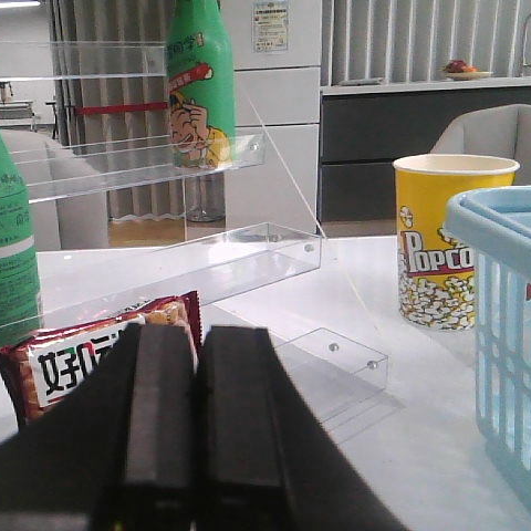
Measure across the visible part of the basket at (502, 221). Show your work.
Physical size ≈ 19.9 cm
Edge pixels: (497, 188), (497, 467)
Size in pixels = 467 - 188 = 279 px
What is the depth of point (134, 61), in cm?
54.7
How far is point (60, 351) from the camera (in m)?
0.34
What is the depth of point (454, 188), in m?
0.54
